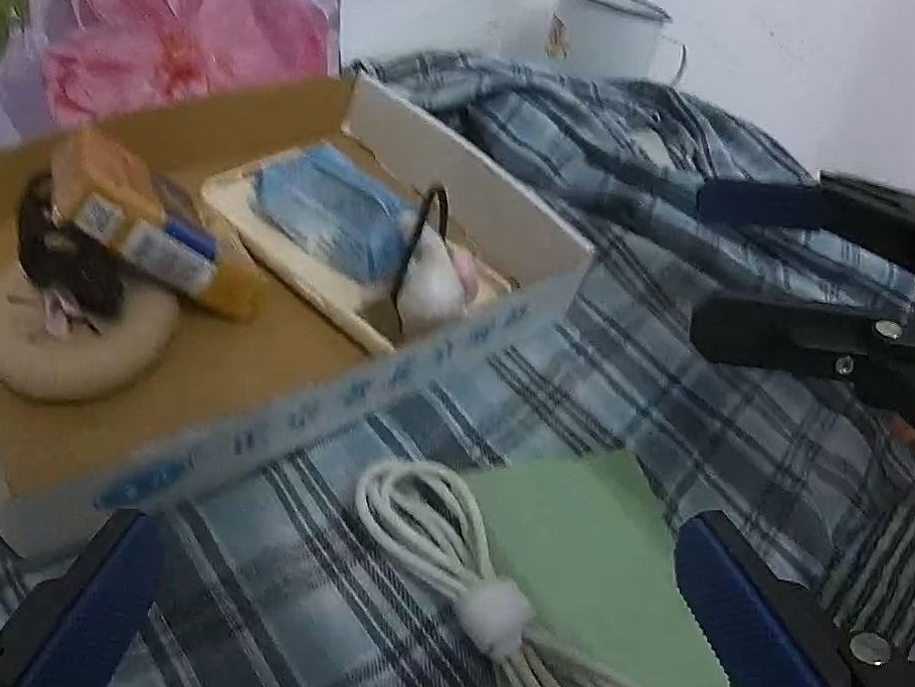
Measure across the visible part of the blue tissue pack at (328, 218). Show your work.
Physical size ~ 4.3 cm
Edges: (304, 251), (363, 173)
Size in pixels = sqrt((363 - 304)**2 + (251 - 173)**2) = 98 px
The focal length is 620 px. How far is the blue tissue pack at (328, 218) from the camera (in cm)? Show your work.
Distance = focal length * physical size / size in pixels = 620 * 4.3 / 98 = 27.2 cm
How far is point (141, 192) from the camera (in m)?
0.19
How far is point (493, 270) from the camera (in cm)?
29.0
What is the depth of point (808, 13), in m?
0.78
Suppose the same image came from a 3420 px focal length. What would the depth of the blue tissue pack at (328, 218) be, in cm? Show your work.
Distance = focal length * physical size / size in pixels = 3420 * 4.3 / 98 = 150.1 cm
